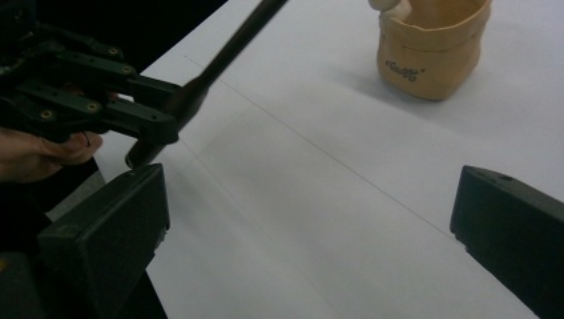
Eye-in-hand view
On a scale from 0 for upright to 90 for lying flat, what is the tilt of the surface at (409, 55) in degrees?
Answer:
3 deg
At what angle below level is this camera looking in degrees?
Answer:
52 deg
